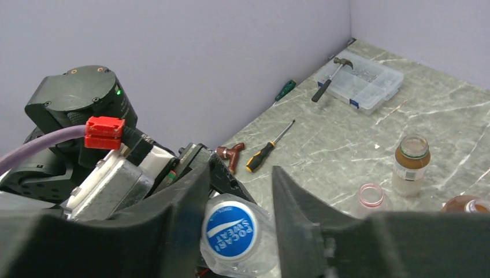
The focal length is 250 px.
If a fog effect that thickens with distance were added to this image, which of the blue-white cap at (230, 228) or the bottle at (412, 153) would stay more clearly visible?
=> the blue-white cap
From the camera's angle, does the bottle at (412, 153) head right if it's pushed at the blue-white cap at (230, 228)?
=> no
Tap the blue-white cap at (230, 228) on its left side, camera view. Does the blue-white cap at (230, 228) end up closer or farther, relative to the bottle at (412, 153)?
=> closer
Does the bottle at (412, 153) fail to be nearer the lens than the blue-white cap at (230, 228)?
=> yes
